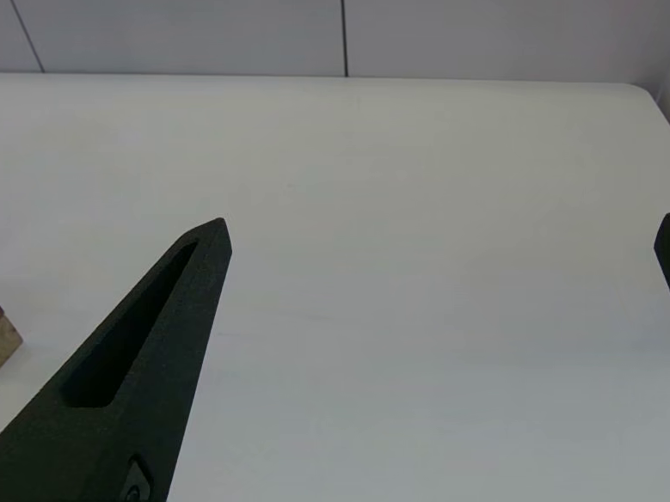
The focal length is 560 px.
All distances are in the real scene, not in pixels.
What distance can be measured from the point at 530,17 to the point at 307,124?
277 millimetres

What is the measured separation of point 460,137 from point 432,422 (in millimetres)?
352

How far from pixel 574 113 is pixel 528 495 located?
1.534 feet

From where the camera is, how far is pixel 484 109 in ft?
2.08

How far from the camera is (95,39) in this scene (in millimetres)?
694

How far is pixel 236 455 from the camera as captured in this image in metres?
0.33

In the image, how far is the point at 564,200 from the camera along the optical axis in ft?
1.61

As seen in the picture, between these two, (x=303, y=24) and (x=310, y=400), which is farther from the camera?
(x=303, y=24)

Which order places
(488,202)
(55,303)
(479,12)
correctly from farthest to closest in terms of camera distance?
(479,12) → (488,202) → (55,303)

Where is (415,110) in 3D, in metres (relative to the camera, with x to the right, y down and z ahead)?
(0.095, -0.163, 0.639)

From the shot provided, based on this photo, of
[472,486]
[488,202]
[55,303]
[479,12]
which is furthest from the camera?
[479,12]

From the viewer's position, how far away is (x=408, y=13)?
2.036ft

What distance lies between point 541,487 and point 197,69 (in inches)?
24.06

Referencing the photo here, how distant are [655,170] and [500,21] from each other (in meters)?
0.24

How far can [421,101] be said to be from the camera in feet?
2.16

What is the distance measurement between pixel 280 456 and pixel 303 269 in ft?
0.53

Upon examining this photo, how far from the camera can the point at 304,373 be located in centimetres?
36.9

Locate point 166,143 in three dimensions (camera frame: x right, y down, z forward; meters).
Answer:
(-0.177, -0.114, 0.611)

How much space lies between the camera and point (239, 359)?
38.2 centimetres

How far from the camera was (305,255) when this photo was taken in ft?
1.51

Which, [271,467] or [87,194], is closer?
[271,467]

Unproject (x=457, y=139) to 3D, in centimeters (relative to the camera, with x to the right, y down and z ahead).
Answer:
(13.2, -11.9, 58.4)

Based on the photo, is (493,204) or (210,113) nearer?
(493,204)
